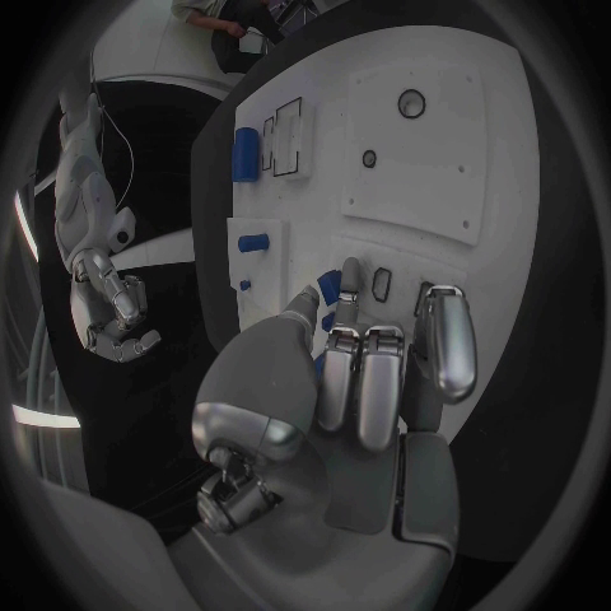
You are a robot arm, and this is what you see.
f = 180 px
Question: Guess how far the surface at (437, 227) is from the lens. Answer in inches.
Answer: It's 3.9 in away.

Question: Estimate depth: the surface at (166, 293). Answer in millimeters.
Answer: Roughly 1035 mm from the viewpoint.

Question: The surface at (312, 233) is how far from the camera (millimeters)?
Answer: It's about 182 mm away.

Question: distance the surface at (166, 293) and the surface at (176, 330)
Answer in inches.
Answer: About 9.4 in, straight-line.

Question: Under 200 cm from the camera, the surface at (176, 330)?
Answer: yes

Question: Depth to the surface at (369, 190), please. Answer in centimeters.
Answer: I'd estimate 12.4 cm.

